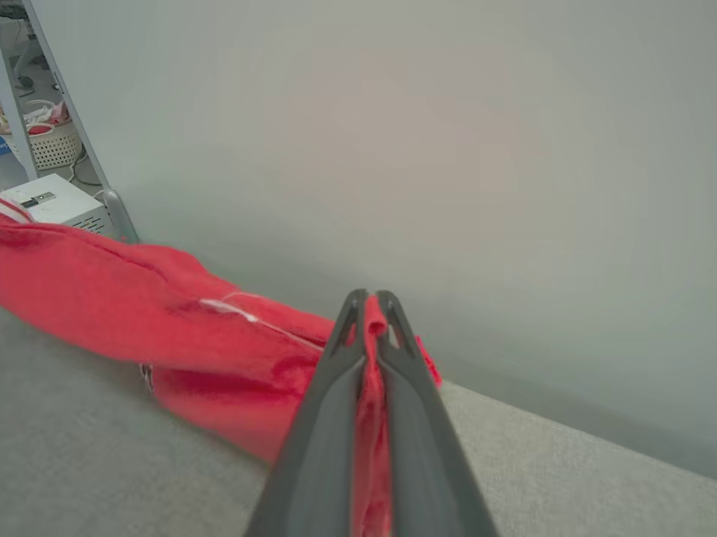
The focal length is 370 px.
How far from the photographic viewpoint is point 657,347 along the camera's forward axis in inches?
14.20

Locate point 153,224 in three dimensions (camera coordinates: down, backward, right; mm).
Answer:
(-87, -728, -409)

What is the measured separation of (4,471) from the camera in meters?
0.215

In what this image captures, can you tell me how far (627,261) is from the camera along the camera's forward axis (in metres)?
0.327

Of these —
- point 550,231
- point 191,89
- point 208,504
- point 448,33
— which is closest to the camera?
point 208,504

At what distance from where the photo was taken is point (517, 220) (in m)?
0.355

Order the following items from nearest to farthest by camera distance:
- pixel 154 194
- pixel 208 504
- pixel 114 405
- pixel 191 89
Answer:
pixel 208 504 → pixel 114 405 → pixel 191 89 → pixel 154 194

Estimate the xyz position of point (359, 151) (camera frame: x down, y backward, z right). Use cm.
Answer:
(-12.7, -39.4, 0.1)

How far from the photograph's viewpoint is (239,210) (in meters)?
0.558

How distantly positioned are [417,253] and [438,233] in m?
0.041

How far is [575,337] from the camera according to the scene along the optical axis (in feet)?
1.306

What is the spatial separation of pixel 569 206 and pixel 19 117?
1363 millimetres

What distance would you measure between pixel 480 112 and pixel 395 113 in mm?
80

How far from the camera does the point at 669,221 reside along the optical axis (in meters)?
0.292

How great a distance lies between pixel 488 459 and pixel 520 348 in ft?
0.720

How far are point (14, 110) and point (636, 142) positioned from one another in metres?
1.382

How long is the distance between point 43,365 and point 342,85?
0.352 metres

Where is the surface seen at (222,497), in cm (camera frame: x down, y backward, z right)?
(13.6, -21.6, -8.1)

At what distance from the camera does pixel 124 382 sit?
0.271m

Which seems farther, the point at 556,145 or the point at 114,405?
the point at 556,145

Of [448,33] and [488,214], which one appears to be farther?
[488,214]

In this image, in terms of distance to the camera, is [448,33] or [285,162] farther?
[285,162]

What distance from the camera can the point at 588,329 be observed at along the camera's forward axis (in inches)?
15.20
